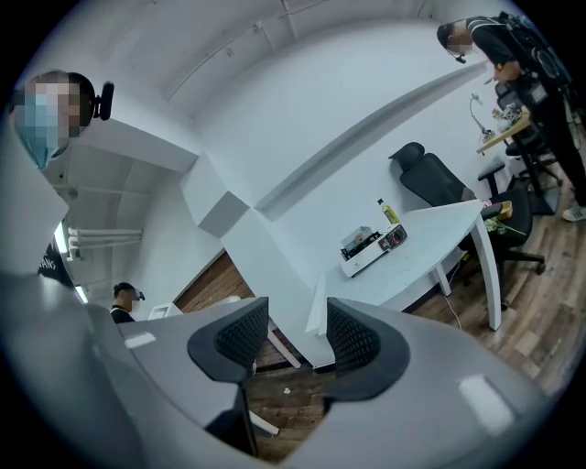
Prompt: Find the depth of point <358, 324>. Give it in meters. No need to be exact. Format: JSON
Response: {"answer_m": 0.07}

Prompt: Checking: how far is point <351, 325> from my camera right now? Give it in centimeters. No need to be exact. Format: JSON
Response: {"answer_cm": 7}

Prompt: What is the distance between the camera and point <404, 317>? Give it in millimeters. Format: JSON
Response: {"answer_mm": 61}

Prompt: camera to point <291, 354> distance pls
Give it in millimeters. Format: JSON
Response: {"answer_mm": 1095}

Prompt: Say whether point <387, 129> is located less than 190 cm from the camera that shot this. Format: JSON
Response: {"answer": true}

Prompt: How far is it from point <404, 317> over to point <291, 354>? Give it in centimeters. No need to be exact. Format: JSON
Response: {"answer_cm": 155}

